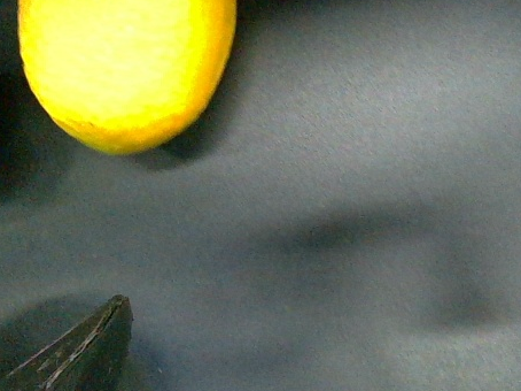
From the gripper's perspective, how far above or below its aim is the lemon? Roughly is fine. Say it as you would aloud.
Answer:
Up: two inches
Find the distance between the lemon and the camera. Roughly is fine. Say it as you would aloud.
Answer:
Five inches
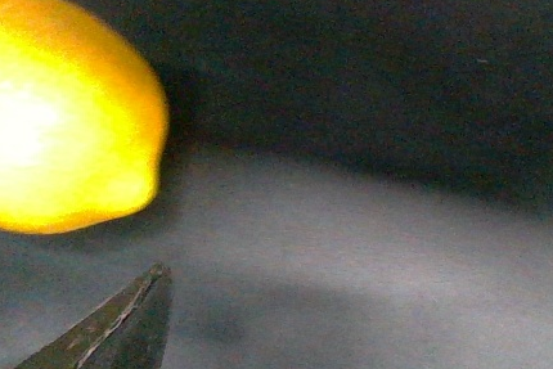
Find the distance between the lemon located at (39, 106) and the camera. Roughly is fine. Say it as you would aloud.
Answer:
Five inches
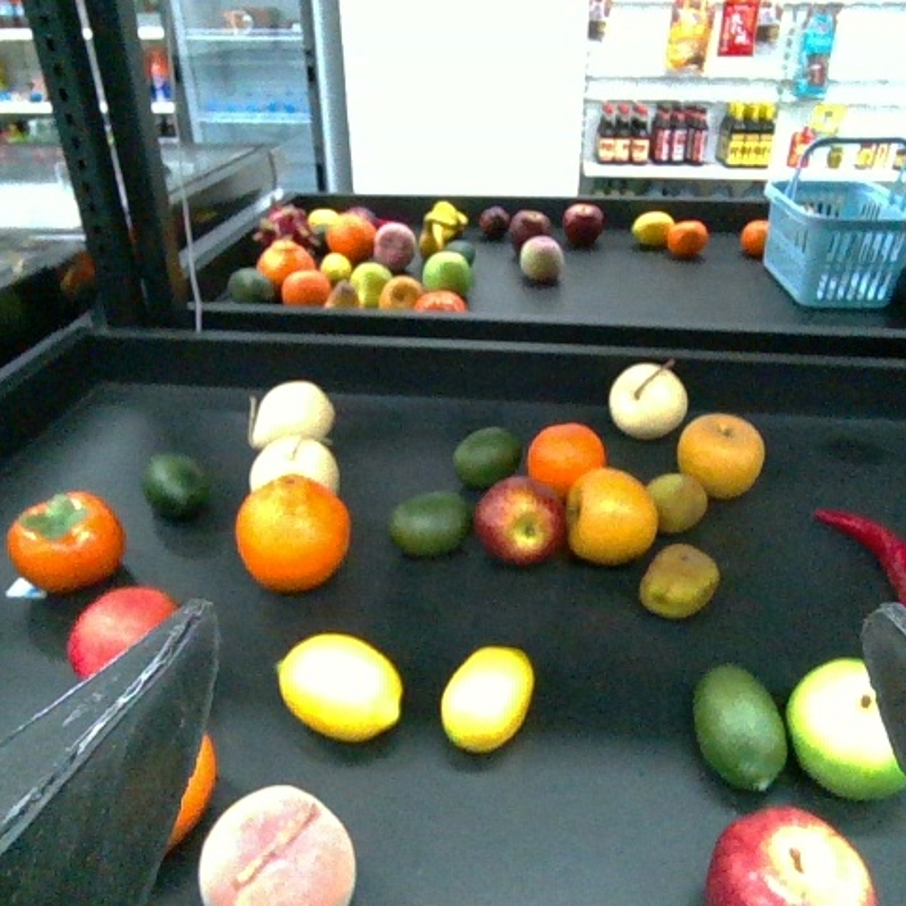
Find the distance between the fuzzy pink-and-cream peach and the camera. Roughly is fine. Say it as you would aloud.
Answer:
Fifteen inches
